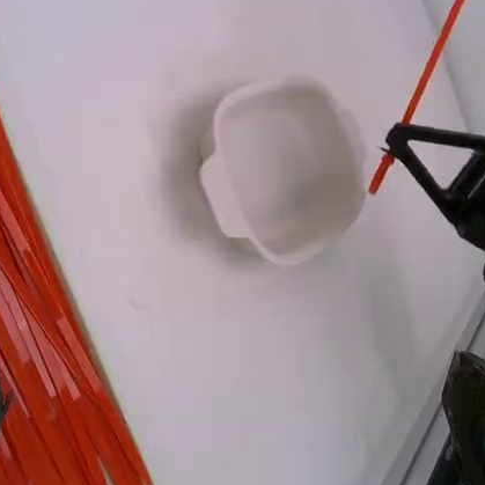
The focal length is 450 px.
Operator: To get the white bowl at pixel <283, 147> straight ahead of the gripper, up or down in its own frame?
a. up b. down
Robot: b
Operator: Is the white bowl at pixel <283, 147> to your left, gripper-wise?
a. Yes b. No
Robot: b
